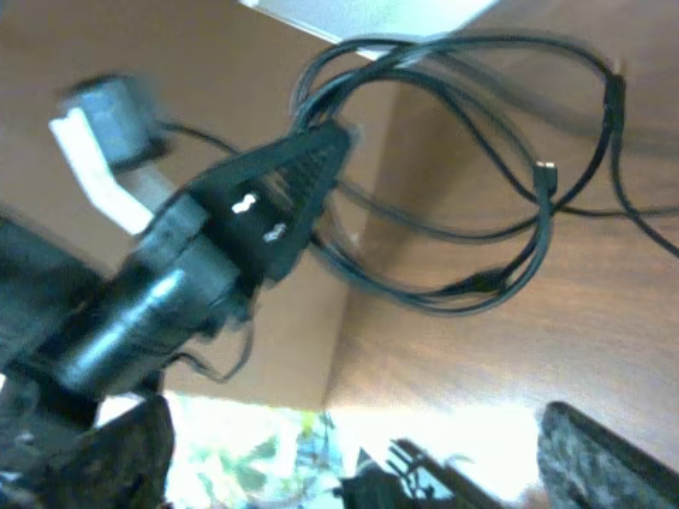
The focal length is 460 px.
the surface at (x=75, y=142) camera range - 227 mm
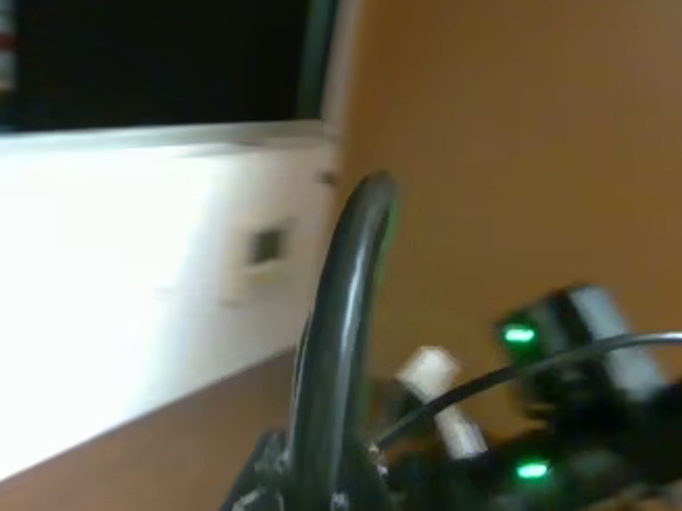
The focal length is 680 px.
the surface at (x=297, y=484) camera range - 76 mm
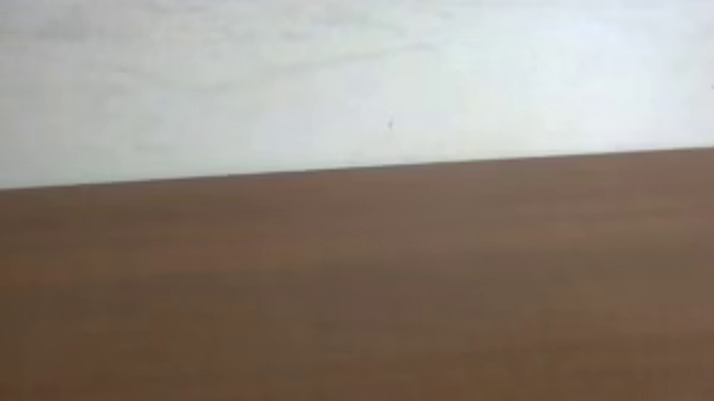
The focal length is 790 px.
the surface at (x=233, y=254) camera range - 511 mm
